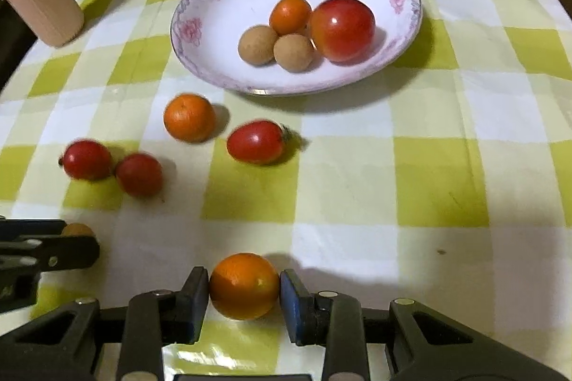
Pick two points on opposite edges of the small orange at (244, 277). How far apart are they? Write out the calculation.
Actual span ≈ 2.7 cm
Endpoints: (244, 253), (244, 320)
Span in the image = 320 - 253 = 67 px
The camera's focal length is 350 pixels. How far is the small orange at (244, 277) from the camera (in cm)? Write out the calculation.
Distance = focal length * actual span / span in the image = 350 * 2.7 / 67 = 14.1 cm
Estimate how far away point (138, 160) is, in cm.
20.9
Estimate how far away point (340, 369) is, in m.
0.061
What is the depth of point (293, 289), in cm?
11.6
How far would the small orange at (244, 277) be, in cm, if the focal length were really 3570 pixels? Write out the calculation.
Distance = focal length * actual span / span in the image = 3570 * 2.7 / 67 = 143.9 cm
